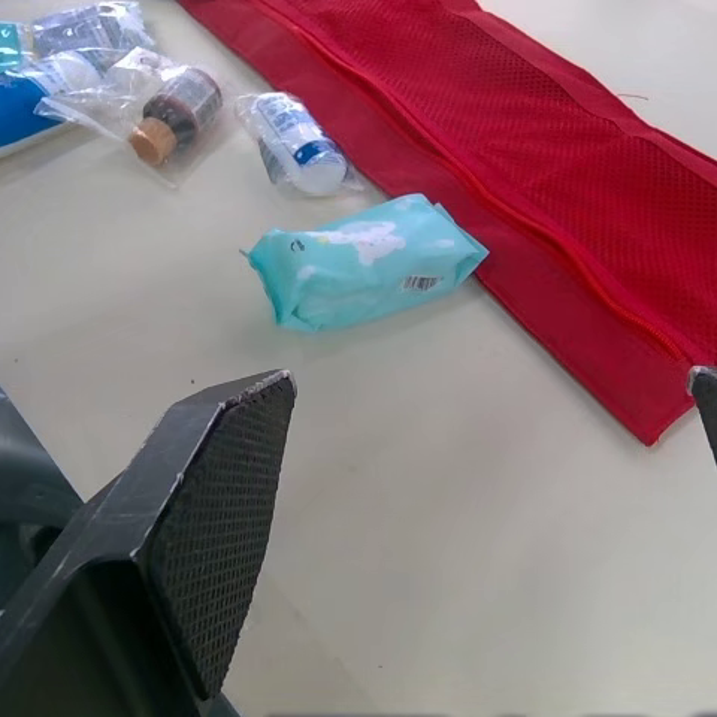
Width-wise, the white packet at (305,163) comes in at 0.037 meters.
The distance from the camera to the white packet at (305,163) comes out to 0.290 meters.
